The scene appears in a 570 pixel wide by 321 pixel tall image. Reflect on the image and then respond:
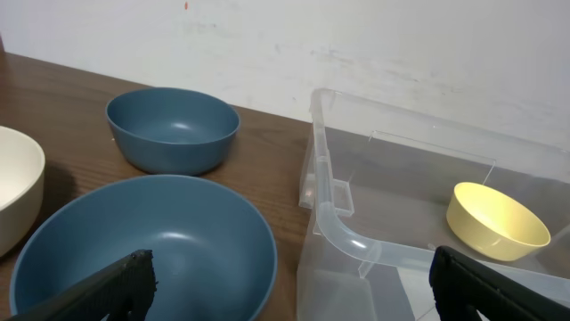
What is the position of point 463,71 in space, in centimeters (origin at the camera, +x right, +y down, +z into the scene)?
(33.2, -16.8, 53.7)

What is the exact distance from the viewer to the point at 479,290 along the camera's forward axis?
7.1 cm

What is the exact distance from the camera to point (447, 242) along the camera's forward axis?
14.98 inches

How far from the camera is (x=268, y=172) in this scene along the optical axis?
1.401 ft

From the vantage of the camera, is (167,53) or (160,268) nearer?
(160,268)

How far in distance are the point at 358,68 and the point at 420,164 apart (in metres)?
0.229

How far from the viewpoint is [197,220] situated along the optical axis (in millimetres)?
284

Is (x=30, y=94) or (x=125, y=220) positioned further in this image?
(x=30, y=94)

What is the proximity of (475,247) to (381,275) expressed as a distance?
267mm

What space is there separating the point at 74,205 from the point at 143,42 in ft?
1.355

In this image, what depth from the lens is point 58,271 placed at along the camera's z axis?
0.209 meters

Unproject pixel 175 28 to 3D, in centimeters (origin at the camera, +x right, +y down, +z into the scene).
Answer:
(-20.1, -23.9, 52.1)

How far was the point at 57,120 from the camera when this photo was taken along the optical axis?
411 millimetres

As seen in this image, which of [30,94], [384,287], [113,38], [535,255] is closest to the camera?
[384,287]

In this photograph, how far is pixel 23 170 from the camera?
26.9 cm

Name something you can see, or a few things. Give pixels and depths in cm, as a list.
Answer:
- dark blue bowl (198,253): 27.6 cm

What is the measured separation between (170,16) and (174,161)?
318 millimetres

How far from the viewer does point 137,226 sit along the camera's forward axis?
0.269m
